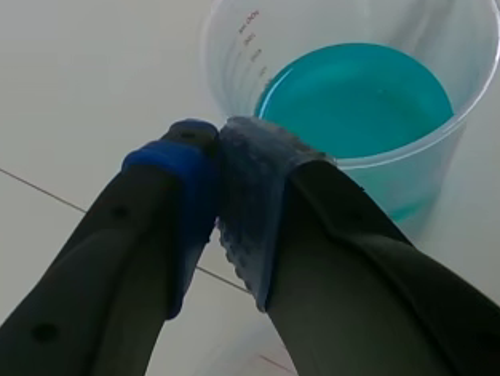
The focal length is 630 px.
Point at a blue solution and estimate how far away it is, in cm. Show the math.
Pixel: (357, 101)
Opposite edges: (259, 100), (449, 100)
Apparent size = 449 − 259 = 190 px
Actual size ≈ 7.4 cm
Distance from the camera = focal length × actual size ÷ apparent size = 630 × 7.4 ÷ 190 = 24.5 cm
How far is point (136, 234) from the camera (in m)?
0.09
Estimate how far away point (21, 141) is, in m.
0.34
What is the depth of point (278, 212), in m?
0.11
